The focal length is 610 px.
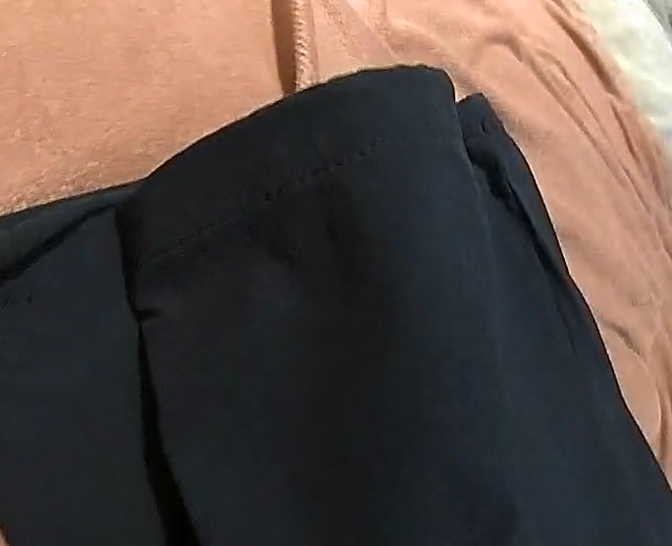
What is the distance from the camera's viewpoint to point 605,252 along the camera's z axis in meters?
0.33

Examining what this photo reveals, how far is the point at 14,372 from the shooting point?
9.4cm

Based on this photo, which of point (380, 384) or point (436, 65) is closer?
point (380, 384)

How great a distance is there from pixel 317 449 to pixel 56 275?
6.0cm

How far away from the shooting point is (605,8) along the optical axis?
24.59 inches

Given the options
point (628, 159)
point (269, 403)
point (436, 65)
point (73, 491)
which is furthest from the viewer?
point (628, 159)

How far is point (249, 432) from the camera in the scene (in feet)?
0.36

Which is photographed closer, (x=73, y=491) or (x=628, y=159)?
(x=73, y=491)

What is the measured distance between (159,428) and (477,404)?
62mm

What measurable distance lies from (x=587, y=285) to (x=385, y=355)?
0.714 feet

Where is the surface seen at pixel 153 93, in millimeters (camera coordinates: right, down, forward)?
(-46, -49, 149)

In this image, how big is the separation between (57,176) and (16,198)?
1.2cm

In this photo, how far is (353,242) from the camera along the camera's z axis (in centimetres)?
11.9

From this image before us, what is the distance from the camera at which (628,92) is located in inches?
23.57

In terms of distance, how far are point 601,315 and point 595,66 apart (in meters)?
0.40

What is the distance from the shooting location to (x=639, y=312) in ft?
1.11

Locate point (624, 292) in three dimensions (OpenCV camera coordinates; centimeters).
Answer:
(17.0, 0.4, 33.0)

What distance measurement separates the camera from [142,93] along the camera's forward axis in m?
0.15

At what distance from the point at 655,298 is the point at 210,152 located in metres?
0.35

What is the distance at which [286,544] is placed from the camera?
0.340 ft

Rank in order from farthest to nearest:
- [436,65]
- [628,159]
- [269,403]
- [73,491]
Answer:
1. [628,159]
2. [436,65]
3. [269,403]
4. [73,491]

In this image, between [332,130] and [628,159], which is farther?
[628,159]

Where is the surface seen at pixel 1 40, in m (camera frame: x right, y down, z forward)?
(-0.076, -0.060, 0.121)
